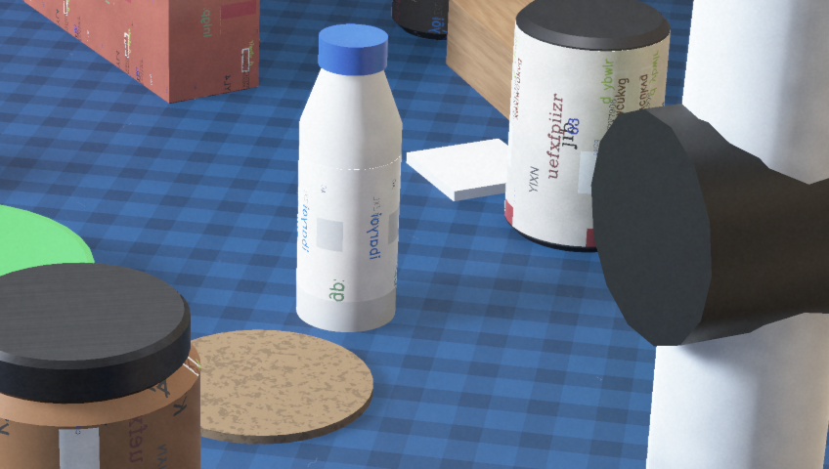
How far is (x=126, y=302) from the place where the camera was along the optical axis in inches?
30.27

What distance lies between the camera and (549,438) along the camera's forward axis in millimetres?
993

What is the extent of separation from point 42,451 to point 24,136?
0.553 meters

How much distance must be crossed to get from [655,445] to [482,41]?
56.4 centimetres

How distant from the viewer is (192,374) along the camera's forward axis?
0.765 metres

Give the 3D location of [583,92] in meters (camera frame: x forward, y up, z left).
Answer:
(1.124, 0.067, -0.079)

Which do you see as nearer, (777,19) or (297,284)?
(777,19)

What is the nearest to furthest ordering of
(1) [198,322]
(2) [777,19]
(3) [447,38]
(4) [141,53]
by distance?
(2) [777,19], (1) [198,322], (4) [141,53], (3) [447,38]

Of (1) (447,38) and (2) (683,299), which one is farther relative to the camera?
(1) (447,38)

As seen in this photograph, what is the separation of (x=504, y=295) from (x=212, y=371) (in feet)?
0.521

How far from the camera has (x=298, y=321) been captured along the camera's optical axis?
42.61 inches

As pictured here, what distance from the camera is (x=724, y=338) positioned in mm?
768

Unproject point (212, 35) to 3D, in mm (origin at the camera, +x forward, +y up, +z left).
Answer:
(1319, 109, 111)

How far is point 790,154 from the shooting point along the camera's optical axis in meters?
0.738

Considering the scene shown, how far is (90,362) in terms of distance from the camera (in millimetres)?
732

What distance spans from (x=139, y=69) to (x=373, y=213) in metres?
0.331

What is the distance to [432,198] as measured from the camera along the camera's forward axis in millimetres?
1215

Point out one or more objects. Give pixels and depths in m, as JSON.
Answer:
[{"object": "can", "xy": [574, 106], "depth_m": 1.128}, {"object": "coaster", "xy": [278, 386], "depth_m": 1.017}]
